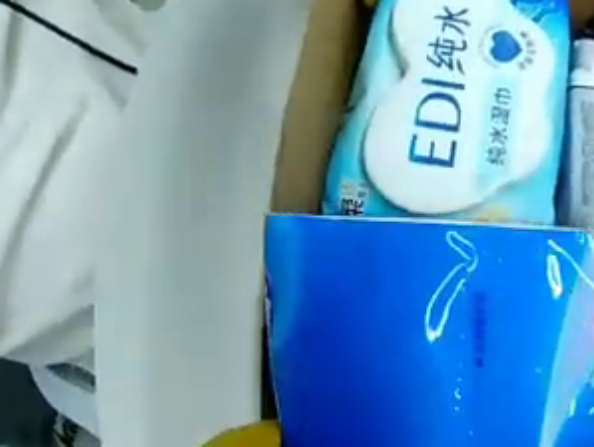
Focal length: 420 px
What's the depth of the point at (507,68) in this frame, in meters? The point at (507,68) sits about 0.146 m away.
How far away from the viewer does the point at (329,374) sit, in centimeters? 8.1 cm, roughly.
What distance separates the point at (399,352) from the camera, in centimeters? Estimated at 7.5 cm.
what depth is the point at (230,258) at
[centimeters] Depth: 23.4 cm.
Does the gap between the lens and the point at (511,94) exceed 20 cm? Nope
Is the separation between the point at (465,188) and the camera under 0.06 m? Nope
